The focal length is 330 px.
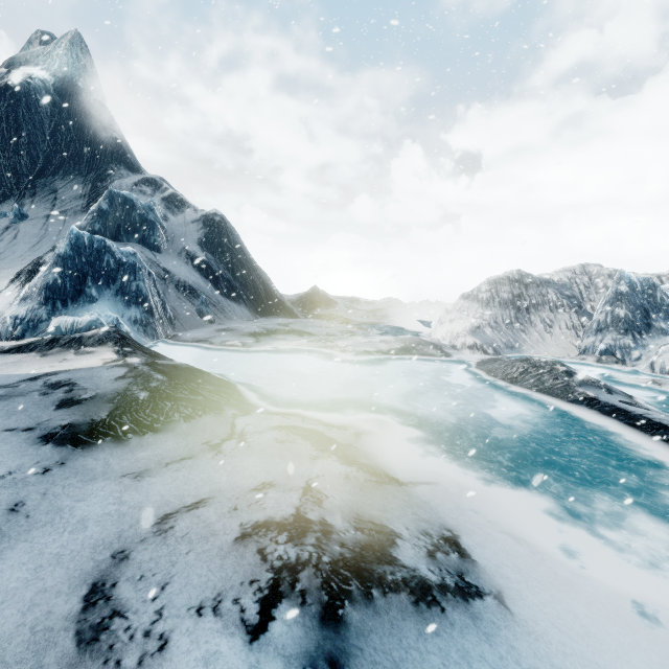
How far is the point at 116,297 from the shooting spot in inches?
737

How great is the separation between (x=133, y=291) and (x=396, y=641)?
21.1 metres

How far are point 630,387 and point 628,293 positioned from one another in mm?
10307

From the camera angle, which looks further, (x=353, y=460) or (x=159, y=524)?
(x=353, y=460)

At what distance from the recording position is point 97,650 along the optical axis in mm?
2389

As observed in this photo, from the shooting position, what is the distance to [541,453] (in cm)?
716

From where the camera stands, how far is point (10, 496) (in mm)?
4188

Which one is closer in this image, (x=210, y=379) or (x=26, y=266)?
(x=210, y=379)

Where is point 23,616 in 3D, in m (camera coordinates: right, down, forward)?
(-2.53, 2.29, 2.72)

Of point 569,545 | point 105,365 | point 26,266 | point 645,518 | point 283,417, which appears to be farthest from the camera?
point 26,266

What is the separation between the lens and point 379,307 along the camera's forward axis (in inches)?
1909

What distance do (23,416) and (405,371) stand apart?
470 inches

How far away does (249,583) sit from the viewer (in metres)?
2.88

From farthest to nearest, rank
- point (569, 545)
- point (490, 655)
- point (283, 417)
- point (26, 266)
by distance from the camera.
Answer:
point (26, 266)
point (283, 417)
point (569, 545)
point (490, 655)

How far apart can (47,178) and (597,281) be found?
48.6 metres

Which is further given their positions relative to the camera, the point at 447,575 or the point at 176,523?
the point at 176,523

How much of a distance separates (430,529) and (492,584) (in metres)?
0.82

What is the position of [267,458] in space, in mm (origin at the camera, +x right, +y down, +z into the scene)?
(-1072, 1969, 5316)

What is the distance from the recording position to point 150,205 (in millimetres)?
28328

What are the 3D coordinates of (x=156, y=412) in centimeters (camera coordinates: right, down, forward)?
(-359, 157, 674)

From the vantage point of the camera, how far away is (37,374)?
9.03 metres

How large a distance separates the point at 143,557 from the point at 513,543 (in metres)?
4.19

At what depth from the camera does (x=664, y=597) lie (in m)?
3.59
